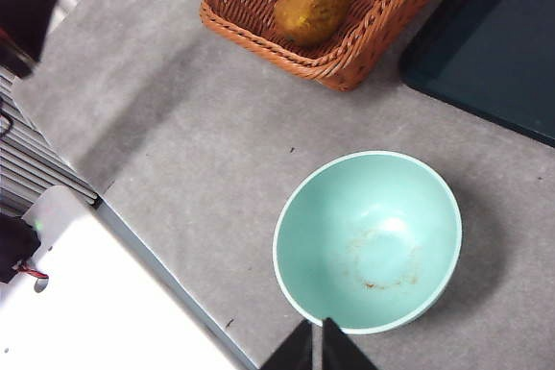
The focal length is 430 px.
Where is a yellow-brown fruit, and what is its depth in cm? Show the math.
Position in the image: (310, 16)
Edge pixels: (275, 23), (341, 23)
Apparent span = 341 - 275 = 66 px
Physical span ≈ 6.0 cm
Distance = focal length × physical span / apparent span = 430 × 6.0 / 66 = 39.1 cm
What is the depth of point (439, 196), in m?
0.269
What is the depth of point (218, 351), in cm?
33.4
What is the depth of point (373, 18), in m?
0.323
